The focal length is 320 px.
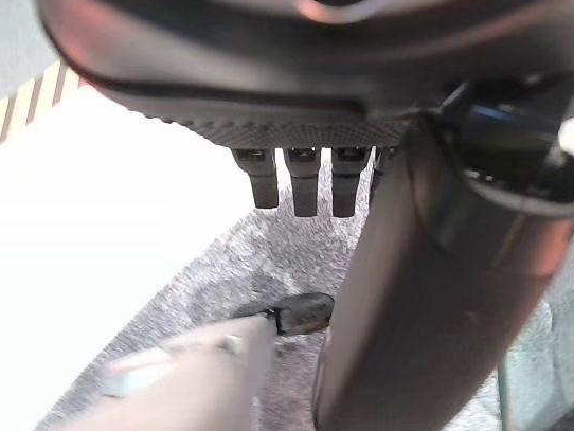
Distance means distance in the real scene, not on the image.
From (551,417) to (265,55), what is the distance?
71.6 cm

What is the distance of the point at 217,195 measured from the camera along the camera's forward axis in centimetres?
58.2

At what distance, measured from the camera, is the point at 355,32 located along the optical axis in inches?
1.82

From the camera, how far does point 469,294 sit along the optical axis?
55 mm

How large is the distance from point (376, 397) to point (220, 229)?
0.514 metres

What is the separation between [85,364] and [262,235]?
0.347m

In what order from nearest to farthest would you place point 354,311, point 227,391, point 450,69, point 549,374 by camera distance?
point 450,69 < point 354,311 < point 227,391 < point 549,374

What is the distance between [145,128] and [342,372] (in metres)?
0.633

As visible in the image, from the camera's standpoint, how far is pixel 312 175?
0.169 meters

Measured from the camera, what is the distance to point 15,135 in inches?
24.76

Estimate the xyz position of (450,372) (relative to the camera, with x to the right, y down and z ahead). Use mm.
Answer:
(35, 34, 65)

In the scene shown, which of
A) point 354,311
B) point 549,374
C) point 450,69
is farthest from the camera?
point 549,374

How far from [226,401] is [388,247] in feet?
0.724

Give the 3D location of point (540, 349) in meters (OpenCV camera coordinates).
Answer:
(0.437, 0.232, 0.508)

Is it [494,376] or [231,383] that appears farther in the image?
[494,376]

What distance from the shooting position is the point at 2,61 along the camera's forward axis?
0.657 metres

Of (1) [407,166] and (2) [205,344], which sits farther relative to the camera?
(2) [205,344]

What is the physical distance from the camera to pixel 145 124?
618 mm

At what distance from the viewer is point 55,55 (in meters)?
0.657

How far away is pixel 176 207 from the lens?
1.907 ft

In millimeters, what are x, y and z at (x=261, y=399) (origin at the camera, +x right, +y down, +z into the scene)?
(-41, 299, 515)

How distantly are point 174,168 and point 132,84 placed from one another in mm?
565
